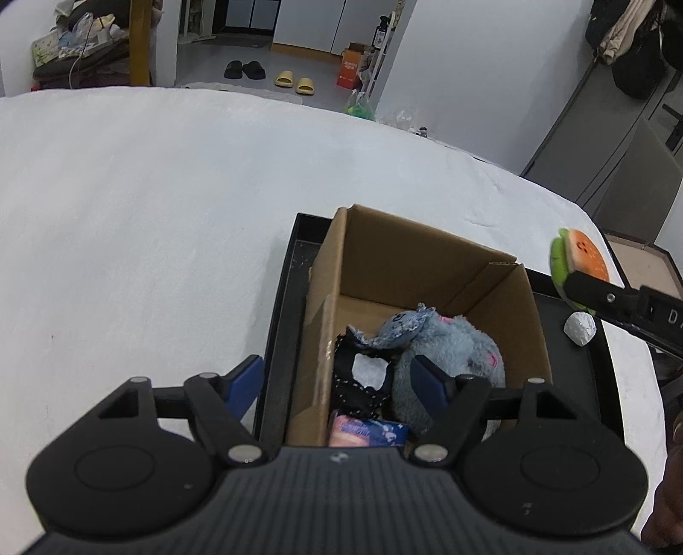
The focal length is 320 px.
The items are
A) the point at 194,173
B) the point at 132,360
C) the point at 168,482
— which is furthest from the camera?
the point at 194,173

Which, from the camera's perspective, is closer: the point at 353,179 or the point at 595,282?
the point at 595,282

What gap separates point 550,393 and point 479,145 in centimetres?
168.9

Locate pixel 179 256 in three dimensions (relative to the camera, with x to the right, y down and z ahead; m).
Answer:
(-0.148, -0.026, 0.272)

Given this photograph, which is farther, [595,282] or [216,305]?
[216,305]

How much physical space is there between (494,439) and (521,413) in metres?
0.018

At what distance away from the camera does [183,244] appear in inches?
11.08

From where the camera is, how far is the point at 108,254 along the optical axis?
0.822 ft

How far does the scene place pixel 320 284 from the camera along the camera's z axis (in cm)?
19.4

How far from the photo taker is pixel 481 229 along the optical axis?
42.7 cm

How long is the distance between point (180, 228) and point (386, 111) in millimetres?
1357

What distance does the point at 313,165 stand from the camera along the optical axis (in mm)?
409

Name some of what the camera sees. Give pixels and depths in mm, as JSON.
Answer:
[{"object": "cardboard box", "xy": [410, 252], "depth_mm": 230}]

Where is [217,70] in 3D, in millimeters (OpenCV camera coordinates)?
(-764, -1361, 1586)

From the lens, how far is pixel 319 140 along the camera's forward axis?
45.2cm

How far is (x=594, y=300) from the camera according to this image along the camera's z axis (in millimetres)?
133

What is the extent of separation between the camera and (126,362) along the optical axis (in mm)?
203

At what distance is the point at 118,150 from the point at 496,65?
1488 millimetres
